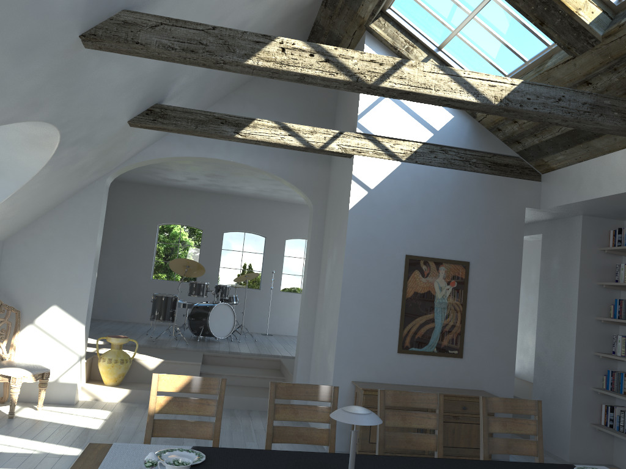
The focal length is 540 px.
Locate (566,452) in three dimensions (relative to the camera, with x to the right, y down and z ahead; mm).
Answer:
(2826, 2430, 6045)

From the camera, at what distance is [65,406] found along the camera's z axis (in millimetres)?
6204

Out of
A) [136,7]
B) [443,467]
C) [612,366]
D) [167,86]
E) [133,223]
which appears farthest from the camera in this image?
[133,223]

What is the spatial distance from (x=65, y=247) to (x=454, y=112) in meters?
4.78

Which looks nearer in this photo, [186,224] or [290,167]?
[290,167]

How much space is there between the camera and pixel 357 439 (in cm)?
529

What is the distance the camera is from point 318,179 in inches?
277

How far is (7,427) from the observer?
17.2 feet

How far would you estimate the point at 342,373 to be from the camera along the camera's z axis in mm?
5611

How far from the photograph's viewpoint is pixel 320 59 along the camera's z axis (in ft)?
12.4

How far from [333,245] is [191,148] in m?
2.18

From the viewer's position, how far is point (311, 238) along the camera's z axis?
6957mm

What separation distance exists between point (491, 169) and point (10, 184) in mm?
4988

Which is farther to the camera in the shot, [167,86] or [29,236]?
[29,236]

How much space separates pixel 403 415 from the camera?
3690 millimetres

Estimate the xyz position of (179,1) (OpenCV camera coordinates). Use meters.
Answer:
(-0.97, -1.69, 3.94)

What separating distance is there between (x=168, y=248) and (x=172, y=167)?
9.19 ft

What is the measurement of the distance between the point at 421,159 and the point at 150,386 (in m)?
4.43

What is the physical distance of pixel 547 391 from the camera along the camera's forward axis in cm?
650

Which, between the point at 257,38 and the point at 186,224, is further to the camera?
the point at 186,224

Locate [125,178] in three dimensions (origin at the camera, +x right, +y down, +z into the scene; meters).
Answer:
(-3.82, -1.15, 11.06)

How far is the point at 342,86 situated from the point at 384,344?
9.59ft

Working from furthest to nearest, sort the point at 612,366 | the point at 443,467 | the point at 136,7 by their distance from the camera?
1. the point at 612,366
2. the point at 136,7
3. the point at 443,467
